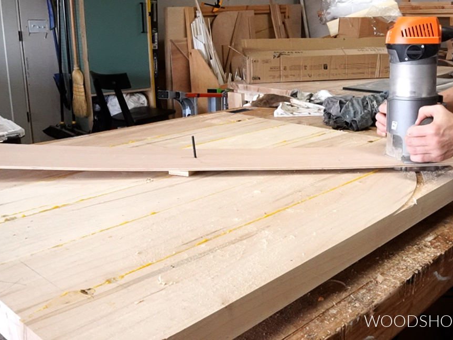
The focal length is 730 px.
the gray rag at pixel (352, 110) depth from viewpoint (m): 2.22
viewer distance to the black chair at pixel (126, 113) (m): 3.61
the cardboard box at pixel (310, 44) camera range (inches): 140
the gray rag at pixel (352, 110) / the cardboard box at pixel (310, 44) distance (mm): 1400
